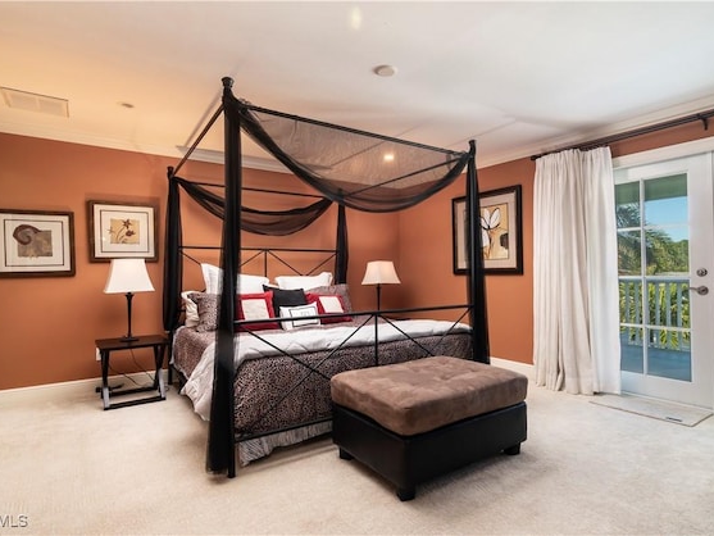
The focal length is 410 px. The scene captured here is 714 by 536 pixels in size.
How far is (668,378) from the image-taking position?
3394 mm

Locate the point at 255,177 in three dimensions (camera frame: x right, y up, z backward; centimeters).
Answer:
(-113, 101, -461)

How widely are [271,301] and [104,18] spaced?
7.68 feet

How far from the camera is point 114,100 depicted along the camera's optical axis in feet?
9.82

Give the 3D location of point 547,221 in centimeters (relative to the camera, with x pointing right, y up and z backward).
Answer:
(177, 44, -388)

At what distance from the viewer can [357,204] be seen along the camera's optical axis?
262 centimetres

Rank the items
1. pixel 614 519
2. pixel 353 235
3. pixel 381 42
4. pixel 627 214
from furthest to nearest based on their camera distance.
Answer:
pixel 353 235, pixel 627 214, pixel 381 42, pixel 614 519

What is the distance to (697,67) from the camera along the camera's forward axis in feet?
8.64

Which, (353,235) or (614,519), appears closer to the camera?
(614,519)

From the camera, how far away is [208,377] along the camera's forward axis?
2464 mm

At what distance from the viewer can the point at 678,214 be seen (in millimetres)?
3340

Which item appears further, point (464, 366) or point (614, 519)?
point (464, 366)

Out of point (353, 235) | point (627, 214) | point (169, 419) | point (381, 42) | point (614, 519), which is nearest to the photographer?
point (614, 519)

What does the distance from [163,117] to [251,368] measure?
2248mm

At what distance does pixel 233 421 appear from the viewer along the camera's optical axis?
2.24 meters

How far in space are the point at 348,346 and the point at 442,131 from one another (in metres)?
2.22

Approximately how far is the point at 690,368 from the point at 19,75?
17.1 feet

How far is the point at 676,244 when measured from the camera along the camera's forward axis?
3363mm

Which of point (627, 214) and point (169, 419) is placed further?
point (627, 214)

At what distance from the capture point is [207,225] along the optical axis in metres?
4.32

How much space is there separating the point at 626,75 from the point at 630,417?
2397 mm

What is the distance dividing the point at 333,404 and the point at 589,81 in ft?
8.82

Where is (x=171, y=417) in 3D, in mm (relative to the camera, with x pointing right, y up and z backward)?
(-1411, -1132, -3125)
